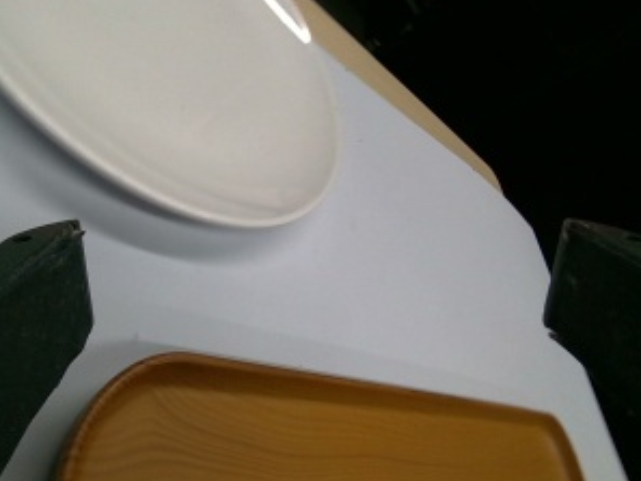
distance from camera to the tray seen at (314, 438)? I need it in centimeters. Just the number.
17.4
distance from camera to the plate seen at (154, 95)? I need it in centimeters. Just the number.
17.4
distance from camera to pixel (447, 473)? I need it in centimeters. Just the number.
23.7
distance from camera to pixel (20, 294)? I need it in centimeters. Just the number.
6.4
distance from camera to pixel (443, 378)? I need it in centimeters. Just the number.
27.9
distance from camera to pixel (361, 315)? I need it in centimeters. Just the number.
23.6
